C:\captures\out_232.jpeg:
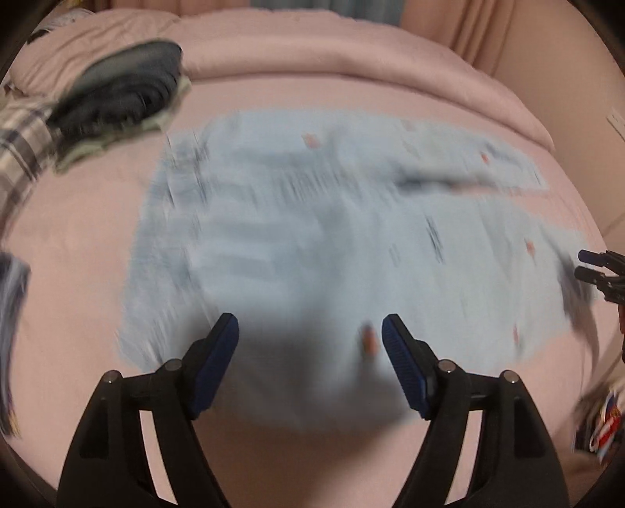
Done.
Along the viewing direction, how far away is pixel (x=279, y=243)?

Approximately 15.0 centimetres.

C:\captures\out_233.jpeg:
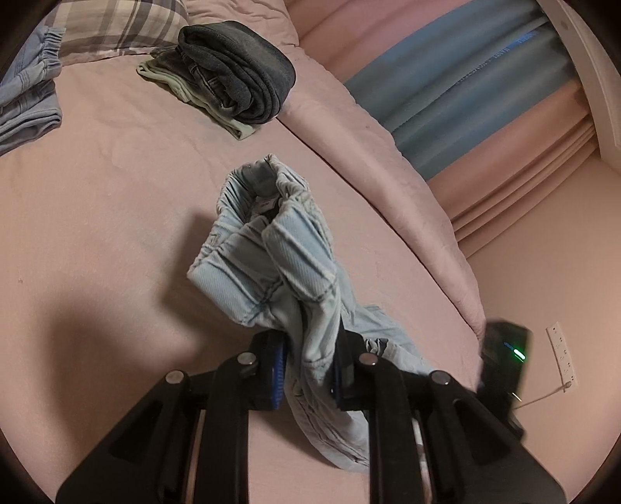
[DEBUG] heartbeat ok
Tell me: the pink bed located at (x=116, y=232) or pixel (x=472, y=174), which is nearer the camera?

The pink bed located at (x=116, y=232) is nearer.

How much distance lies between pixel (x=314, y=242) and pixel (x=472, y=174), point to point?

157.6 centimetres

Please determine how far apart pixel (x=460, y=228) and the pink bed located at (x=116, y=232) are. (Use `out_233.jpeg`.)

Close to 176.7 centimetres.

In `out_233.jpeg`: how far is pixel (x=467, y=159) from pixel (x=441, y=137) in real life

Looks like 23.4 centimetres.

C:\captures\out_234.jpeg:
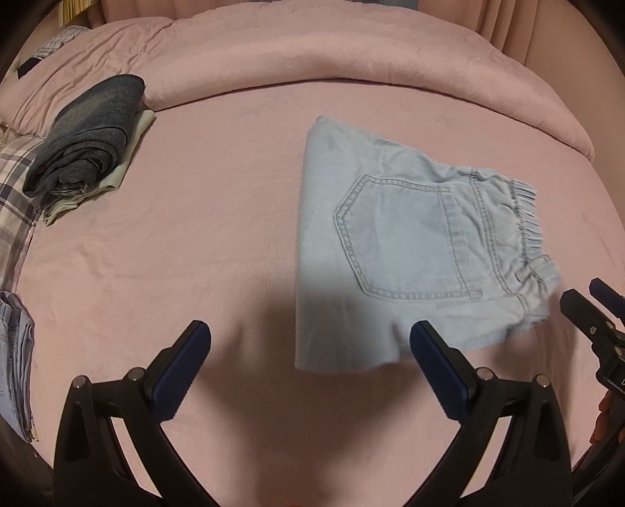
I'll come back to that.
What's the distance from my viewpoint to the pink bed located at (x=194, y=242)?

The pink bed located at (x=194, y=242) sits about 19.2 centimetres away.

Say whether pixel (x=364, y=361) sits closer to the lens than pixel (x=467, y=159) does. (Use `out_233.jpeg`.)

Yes.

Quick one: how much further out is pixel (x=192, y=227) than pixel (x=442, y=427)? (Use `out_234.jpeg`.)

The gap is 7.8 centimetres.

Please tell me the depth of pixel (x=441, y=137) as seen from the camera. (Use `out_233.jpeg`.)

The camera is 108.8 centimetres from pixel (x=441, y=137).

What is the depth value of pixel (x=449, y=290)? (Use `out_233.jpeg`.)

Roughly 70.3 centimetres.

